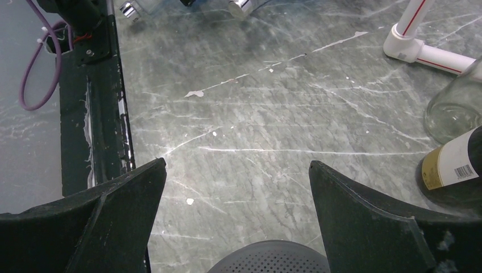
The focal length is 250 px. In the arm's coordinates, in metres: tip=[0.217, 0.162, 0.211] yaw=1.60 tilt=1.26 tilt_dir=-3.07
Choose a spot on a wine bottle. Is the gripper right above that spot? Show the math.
Wine bottle: pixel (449, 169)
Where the gripper would land: (261, 205)
Gap right in the picture: about 0.201 m
Gap up in the picture: about 0.024 m
Picture right, in the arm's axes = (cos(yaw), sin(yaw)) = (cos(1.60), sin(1.60)) = (-0.029, 1.000)
Picture up, in the arm's axes = (-sin(yaw), cos(yaw)) = (-1.000, -0.029)
Move = gap right * picture right + gap up * picture up = 0.201 * (-0.029, 1.000) + 0.024 * (-1.000, -0.029) = (-0.030, 0.200) m
Goal = tip + move = (0.217, 0.162) + (-0.030, 0.200) = (0.187, 0.362) m
Distance to move = sqrt((-0.030)^2 + 0.200^2) = 0.202 m
Lined up (within 0.02 m)? 0.202 >= 0.02, so no
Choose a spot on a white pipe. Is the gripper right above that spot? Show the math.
White pipe: pixel (451, 62)
Where the gripper would land: (261, 205)
Gap right in the picture: about 0.278 m
Gap up in the picture: about 0.189 m
Picture right, in the arm's axes = (cos(yaw), sin(yaw)) = (cos(1.60), sin(1.60)) = (-0.029, 1.000)
Picture up, in the arm's axes = (-sin(yaw), cos(yaw)) = (-1.000, -0.029)
Move = gap right * picture right + gap up * picture up = 0.278 * (-0.029, 1.000) + 0.189 * (-1.000, -0.029) = (-0.197, 0.273) m
Goal = tip + move = (0.217, 0.162) + (-0.197, 0.273) = (0.020, 0.435) m
Distance to move = sqrt((-0.197)^2 + 0.273^2) = 0.337 m
Lined up (within 0.02 m)? 0.337 >= 0.02, so no
